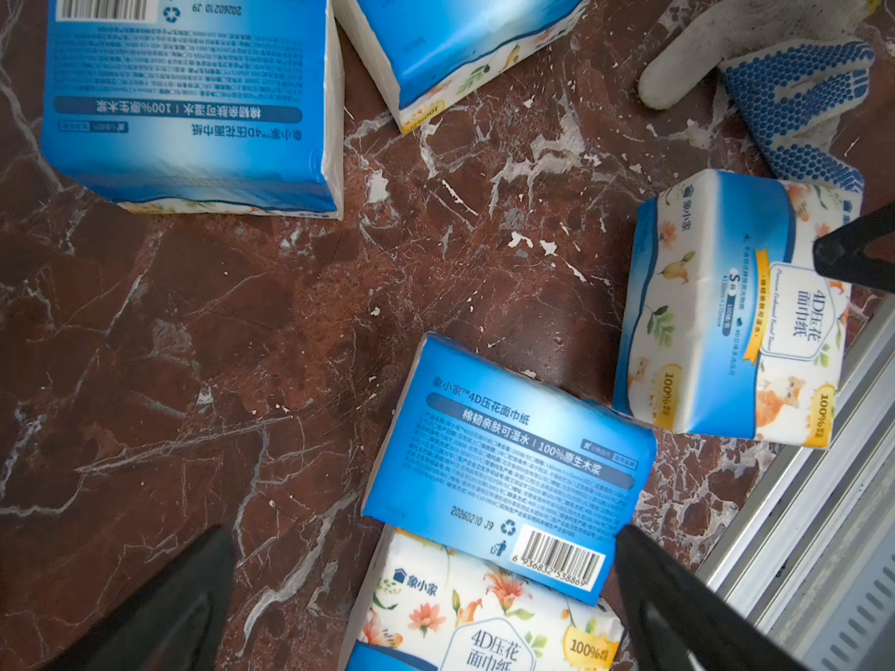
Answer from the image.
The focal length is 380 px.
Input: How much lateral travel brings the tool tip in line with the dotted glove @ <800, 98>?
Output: From here, 246 mm right.
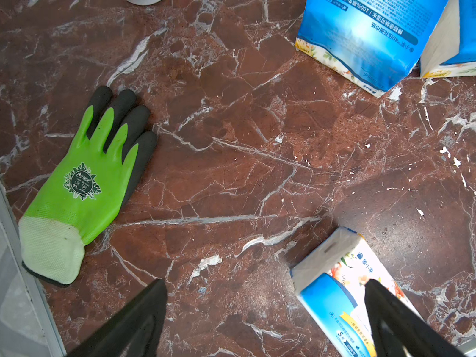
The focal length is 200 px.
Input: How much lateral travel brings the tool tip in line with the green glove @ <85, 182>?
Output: From here, 231 mm left.
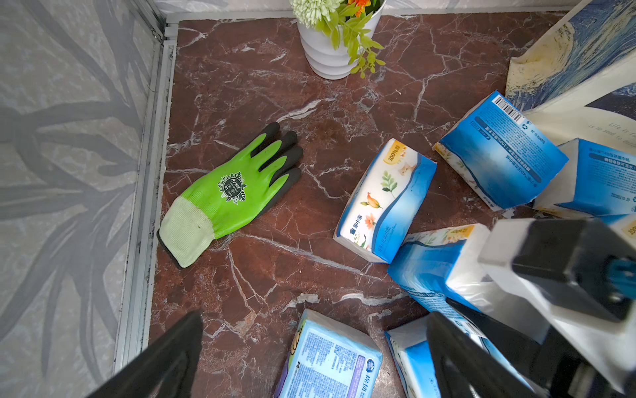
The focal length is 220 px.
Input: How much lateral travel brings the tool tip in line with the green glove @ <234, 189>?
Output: From here, 122 mm left.
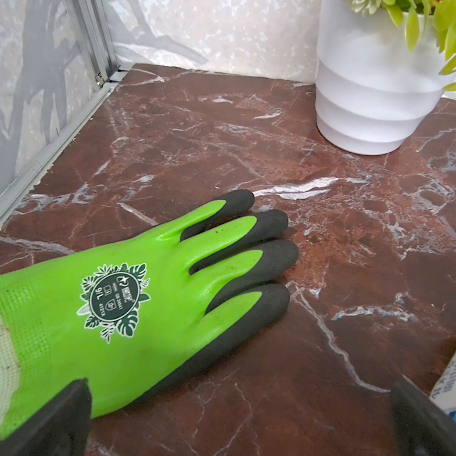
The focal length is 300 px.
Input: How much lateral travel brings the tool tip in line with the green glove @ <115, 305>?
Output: From here, 72 mm left.
